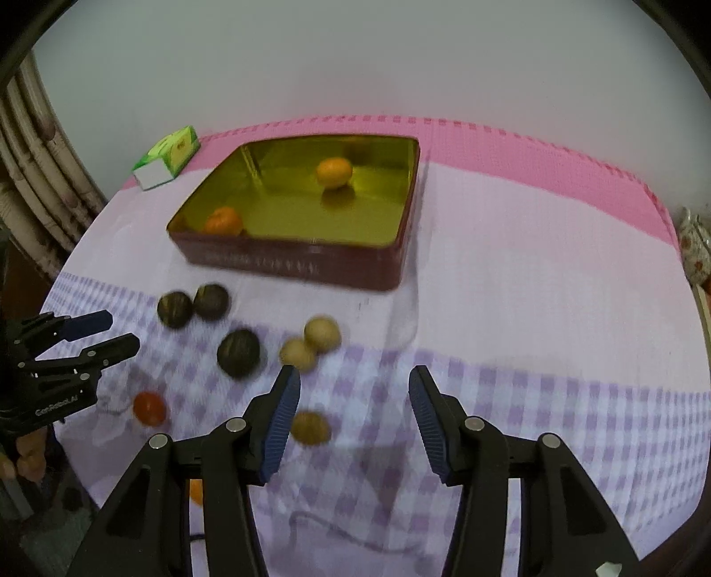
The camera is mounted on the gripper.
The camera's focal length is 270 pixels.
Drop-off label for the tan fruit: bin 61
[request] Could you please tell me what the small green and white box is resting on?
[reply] The table
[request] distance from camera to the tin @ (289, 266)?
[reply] ~21.4 centimeters.
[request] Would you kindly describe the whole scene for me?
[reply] A table with a pink, white and purple checked covering stands against a plain pale wall. On it are an open container with a yellowish inside, a small green and white box, and several round fruit-like items in dark, tan and orange-red colours. Black gripper fingers reach in from the bottom, and another black gripper is visible at the left.
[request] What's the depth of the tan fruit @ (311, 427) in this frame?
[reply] ~14.7 centimeters.
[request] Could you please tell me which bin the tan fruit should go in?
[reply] The tan fruit should go in bin 61.
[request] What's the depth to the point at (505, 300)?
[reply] ~19.5 centimeters.
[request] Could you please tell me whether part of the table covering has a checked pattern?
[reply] Yes, it does.
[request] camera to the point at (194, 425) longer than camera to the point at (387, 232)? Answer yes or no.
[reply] No.
